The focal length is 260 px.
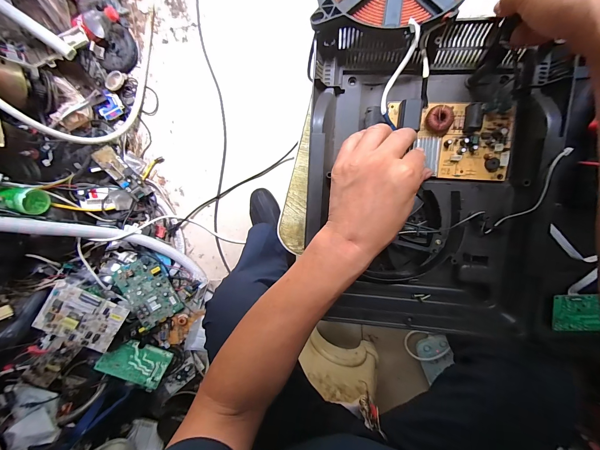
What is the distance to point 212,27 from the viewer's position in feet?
2.65

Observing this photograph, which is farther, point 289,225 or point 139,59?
point 139,59

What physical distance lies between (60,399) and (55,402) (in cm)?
1.0

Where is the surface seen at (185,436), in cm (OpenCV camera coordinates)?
(-11.1, 20.6, 25.4)

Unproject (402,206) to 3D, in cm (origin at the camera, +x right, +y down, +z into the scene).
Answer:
(9.3, -1.7, 23.6)

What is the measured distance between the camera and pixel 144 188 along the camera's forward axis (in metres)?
0.83

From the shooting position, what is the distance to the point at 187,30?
804mm

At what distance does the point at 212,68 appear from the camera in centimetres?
80.4

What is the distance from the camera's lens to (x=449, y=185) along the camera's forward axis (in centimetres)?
32.7

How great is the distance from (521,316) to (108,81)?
3.780 feet

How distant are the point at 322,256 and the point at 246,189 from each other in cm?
62.7

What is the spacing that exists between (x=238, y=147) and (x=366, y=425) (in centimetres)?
80.7

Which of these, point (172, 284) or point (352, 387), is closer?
point (352, 387)

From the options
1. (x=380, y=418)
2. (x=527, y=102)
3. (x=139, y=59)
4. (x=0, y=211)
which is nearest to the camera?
(x=527, y=102)

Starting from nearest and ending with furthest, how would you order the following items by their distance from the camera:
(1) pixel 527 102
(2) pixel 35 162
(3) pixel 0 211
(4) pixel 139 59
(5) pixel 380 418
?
(1) pixel 527 102 → (5) pixel 380 418 → (3) pixel 0 211 → (2) pixel 35 162 → (4) pixel 139 59

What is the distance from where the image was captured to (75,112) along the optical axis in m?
0.75

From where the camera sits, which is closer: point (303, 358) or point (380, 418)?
point (380, 418)

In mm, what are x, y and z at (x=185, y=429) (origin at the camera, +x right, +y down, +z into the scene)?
(-116, 208, 264)

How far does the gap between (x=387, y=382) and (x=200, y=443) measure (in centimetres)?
80.2

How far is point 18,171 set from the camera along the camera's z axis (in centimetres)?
71.4

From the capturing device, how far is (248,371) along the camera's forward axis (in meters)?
0.27

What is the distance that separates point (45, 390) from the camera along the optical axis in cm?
73.0

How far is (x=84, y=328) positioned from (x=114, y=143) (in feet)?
1.82
